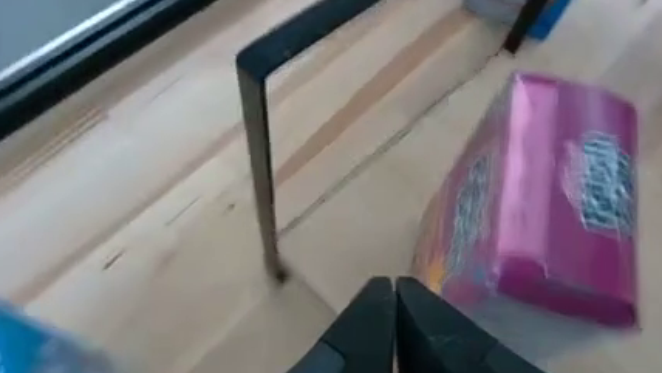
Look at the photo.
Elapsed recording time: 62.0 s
Prompt: Work out how far the pink box located at x=549, y=201 is from the camera's viewpoint. Reply in plain English.
Response: Its depth is about 131 mm.

Prompt: Compare the depth of the spot at x=659, y=262 and the spot at x=621, y=299; which is closer to the camera? Reply in plain English.
Response: Pretty sure it's the spot at x=621, y=299.

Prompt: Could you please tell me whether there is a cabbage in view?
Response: No, there isn't.

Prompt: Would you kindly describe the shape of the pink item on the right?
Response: It is roughly a rectangular block with slightly rounded edges.

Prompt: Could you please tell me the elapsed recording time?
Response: 62.0 s

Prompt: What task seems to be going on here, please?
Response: Possibly reaching for a packaged item

